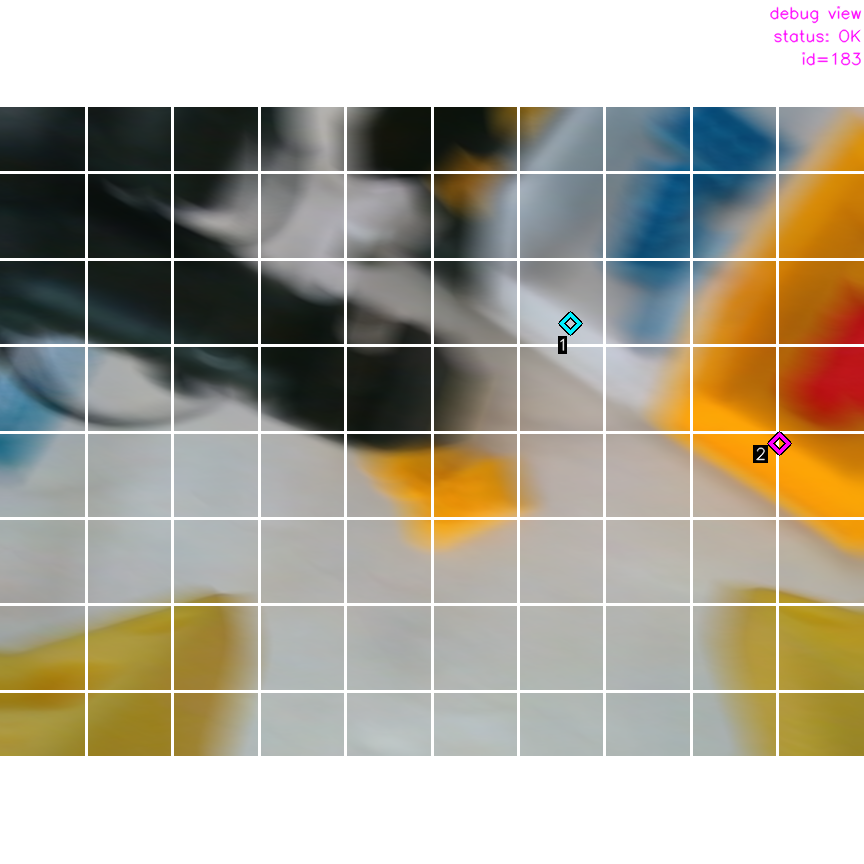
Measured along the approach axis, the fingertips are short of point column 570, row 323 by 0.206 m.
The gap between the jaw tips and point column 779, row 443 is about 0.184 m.
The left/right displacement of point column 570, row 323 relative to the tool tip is 0.045 m to the right.
